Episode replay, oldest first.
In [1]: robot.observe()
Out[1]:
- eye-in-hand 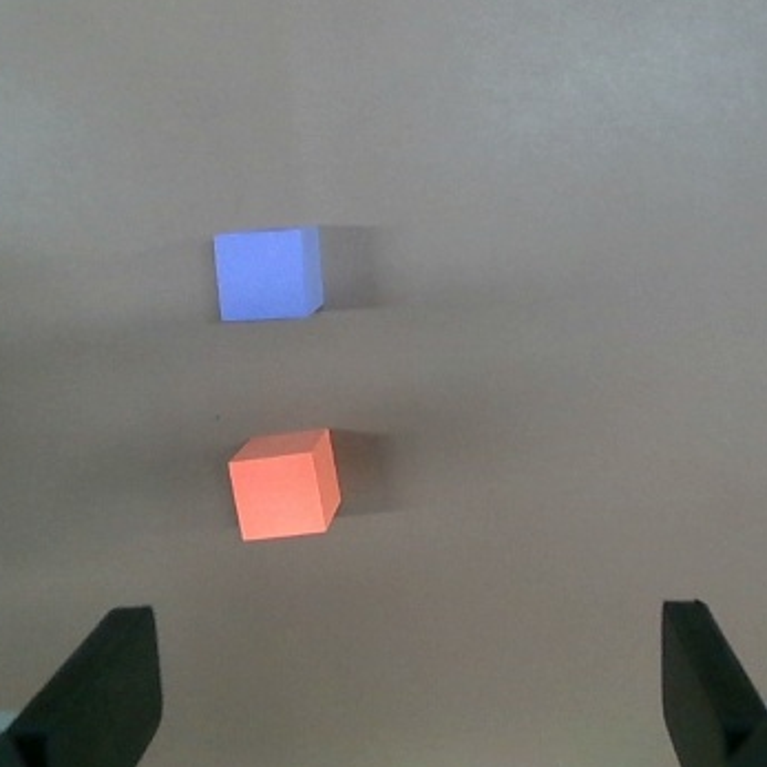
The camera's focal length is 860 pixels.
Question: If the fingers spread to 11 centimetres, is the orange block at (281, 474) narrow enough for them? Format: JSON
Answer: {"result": true}

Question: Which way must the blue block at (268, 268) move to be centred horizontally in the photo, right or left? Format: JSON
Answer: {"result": "right"}

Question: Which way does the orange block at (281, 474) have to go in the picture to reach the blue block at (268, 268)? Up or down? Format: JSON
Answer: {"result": "up"}

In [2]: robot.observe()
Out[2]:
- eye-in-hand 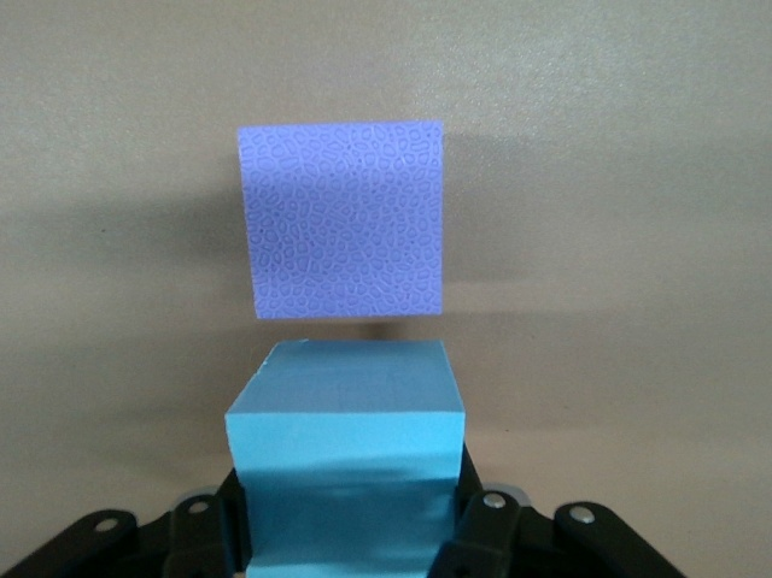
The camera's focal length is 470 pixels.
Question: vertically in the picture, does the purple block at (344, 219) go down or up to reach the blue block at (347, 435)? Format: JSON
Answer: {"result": "down"}

